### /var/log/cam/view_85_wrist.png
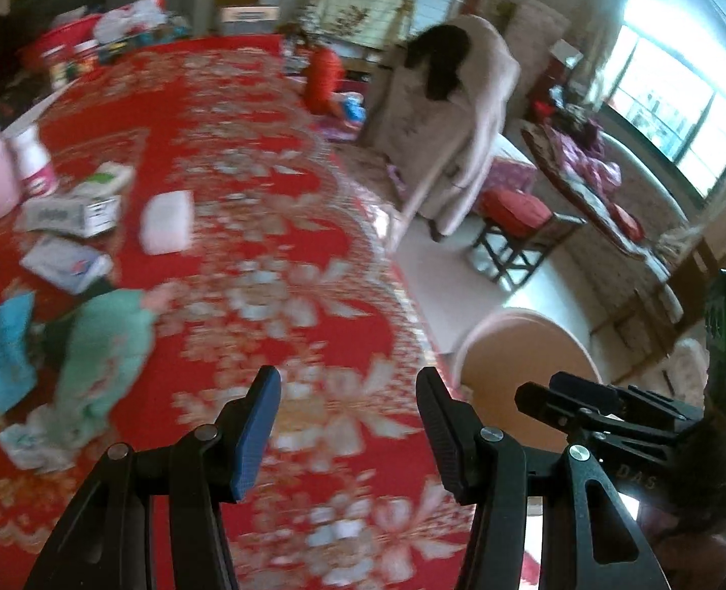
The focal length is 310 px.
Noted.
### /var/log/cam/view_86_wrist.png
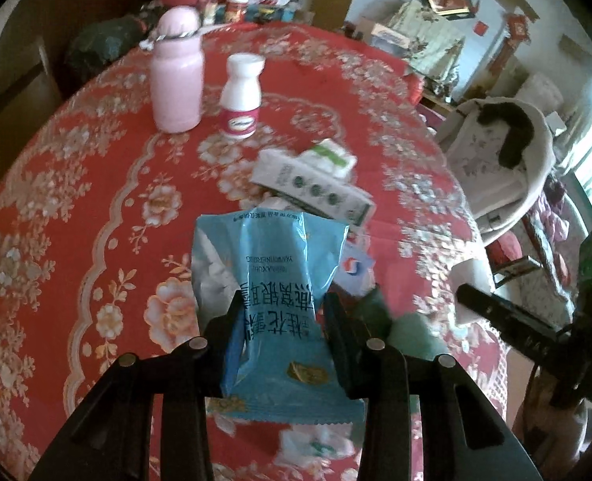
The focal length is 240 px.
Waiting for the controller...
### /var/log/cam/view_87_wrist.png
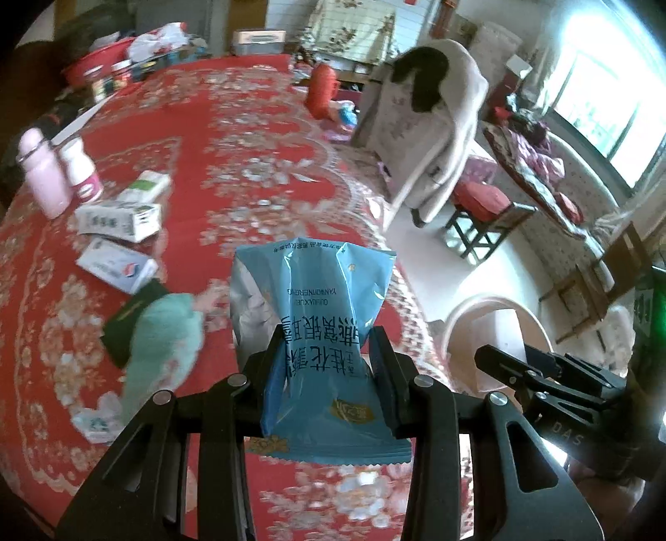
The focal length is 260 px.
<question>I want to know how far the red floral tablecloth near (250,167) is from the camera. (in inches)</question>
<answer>Roughly 13.8 in.</answer>
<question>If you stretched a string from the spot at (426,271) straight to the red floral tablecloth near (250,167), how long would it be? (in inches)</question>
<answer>Roughly 45.2 in.</answer>
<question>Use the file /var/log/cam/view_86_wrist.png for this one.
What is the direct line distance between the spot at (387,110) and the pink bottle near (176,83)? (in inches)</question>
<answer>Roughly 17.7 in.</answer>
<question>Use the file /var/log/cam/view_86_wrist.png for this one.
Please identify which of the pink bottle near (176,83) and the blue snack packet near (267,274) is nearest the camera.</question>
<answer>The blue snack packet is in front.</answer>
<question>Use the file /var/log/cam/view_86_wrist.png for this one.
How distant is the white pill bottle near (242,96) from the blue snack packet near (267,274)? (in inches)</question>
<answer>About 9.0 in apart.</answer>
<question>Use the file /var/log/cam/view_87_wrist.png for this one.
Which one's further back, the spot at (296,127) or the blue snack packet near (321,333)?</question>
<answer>It's the spot at (296,127).</answer>
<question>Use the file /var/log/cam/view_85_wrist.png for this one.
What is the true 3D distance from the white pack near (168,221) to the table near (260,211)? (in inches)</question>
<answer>Roughly 3.9 in in a straight line.</answer>
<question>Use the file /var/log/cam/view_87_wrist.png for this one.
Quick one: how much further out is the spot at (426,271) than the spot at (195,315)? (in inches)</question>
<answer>43.6 in behind.</answer>
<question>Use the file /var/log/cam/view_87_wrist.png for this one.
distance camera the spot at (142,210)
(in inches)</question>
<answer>Roughly 8.5 in from the viewpoint.</answer>
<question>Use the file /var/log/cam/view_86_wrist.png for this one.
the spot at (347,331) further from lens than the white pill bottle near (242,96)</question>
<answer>No.</answer>
